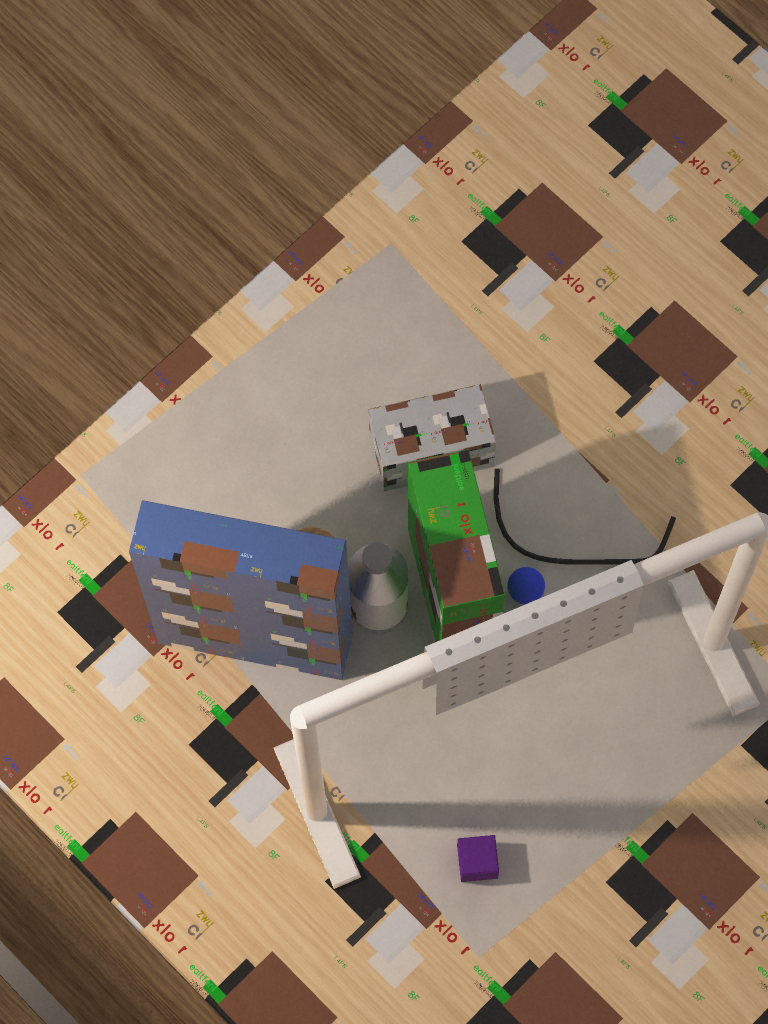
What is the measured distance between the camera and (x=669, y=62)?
117.99 inches

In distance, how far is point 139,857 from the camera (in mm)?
2704

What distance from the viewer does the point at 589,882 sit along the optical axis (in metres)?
2.691

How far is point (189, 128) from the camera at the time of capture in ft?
12.900

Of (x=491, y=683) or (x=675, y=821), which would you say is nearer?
(x=491, y=683)

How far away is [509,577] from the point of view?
9.100 ft

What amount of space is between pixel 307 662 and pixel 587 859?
353 millimetres

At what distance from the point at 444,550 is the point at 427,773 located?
0.899 ft

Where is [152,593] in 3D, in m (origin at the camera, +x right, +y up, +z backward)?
(-0.229, -0.081, -2.599)

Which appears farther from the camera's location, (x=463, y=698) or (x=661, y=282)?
(x=661, y=282)

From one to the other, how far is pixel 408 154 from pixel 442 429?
1.219 feet

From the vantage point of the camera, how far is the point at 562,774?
2.728m

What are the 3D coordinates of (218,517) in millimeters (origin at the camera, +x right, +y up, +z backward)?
(-157, -5, -2490)

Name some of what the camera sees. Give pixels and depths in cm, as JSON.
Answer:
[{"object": "box", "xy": [244, 589], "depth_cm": 251.9}]

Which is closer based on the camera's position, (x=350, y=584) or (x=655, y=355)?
(x=350, y=584)

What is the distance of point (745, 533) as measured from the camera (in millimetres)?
2384

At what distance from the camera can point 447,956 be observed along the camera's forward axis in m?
2.668

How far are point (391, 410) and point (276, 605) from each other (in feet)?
1.063
